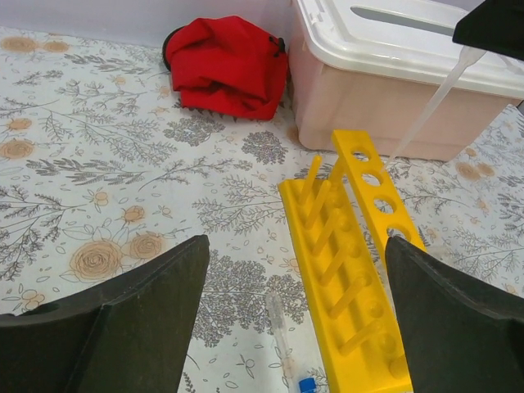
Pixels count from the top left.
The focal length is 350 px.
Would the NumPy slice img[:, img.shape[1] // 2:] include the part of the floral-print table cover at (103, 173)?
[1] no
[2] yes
[1] no
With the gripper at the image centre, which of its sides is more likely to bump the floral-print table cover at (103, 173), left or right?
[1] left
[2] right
[1] left
